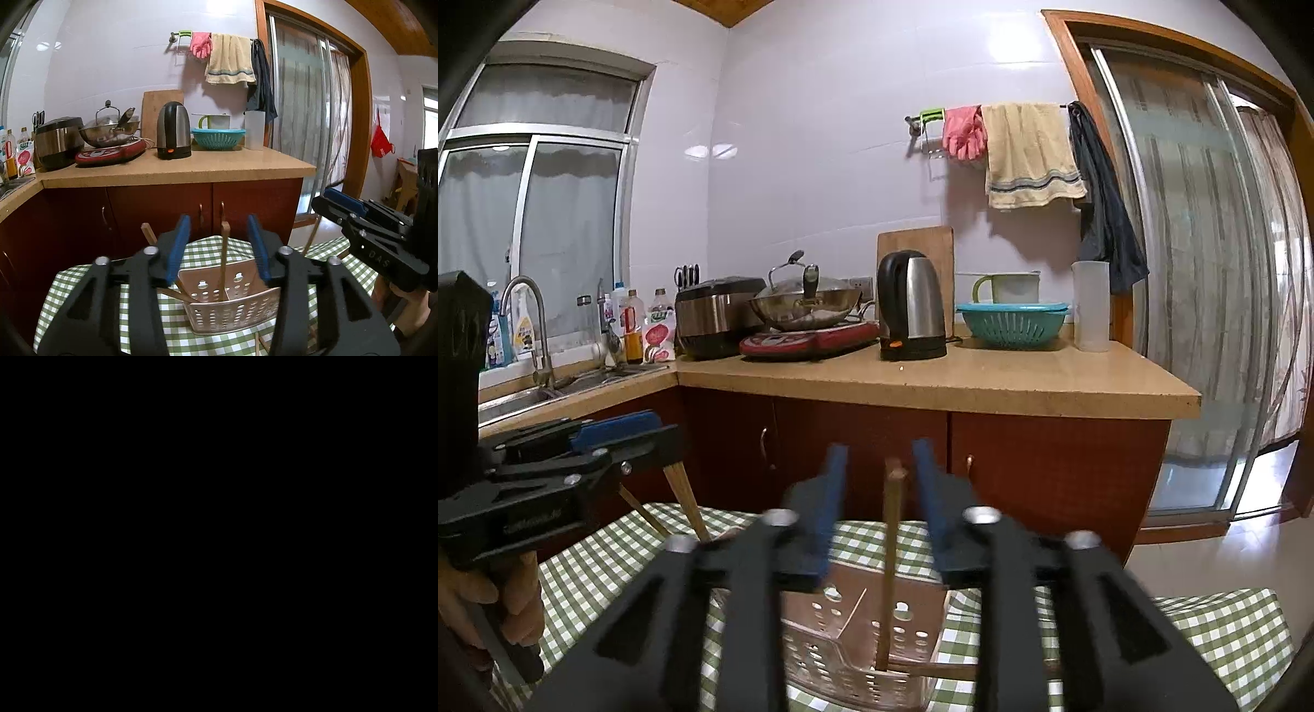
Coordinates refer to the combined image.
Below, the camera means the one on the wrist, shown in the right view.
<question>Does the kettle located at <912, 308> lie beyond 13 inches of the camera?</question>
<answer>yes</answer>
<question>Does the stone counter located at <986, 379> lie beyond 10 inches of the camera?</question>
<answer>yes</answer>
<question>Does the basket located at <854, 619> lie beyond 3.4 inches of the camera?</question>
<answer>yes</answer>
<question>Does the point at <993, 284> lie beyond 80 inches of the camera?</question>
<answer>no</answer>
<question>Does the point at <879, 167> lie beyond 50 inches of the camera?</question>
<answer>no</answer>
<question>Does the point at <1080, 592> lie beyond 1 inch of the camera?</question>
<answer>yes</answer>
